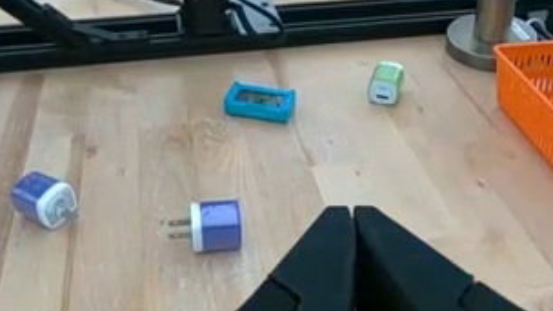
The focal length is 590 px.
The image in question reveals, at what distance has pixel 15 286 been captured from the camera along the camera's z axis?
0.400 m

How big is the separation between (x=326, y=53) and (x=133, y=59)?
211mm

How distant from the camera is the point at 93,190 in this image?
1.563 feet

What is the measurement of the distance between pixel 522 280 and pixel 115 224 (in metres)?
0.295

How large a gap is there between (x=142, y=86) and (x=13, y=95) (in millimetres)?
125

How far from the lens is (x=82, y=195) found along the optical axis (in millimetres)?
471

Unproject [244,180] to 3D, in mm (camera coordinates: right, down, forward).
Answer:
(-26, 20, 485)

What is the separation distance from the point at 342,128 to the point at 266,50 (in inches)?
6.48

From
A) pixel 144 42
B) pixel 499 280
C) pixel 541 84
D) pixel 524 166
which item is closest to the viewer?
pixel 499 280

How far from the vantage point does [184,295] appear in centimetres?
39.5

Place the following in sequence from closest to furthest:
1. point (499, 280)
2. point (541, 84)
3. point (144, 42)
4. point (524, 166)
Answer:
point (499, 280) → point (524, 166) → point (541, 84) → point (144, 42)

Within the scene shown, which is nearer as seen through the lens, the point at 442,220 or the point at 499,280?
the point at 499,280

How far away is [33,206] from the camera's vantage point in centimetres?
42.6

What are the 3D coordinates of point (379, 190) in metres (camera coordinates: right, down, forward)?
(0.083, 0.028, 0.478)

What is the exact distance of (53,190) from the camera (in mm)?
430

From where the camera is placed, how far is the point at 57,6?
0.731 meters

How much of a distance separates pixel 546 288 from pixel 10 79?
532 mm

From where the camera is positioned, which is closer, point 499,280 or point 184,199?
point 499,280

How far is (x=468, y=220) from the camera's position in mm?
450

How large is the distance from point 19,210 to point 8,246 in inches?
1.09

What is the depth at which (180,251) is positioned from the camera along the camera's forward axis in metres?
0.425

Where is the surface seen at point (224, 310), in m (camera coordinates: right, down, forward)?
(-0.033, 0.099, 0.386)

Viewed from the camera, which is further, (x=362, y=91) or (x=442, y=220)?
(x=362, y=91)
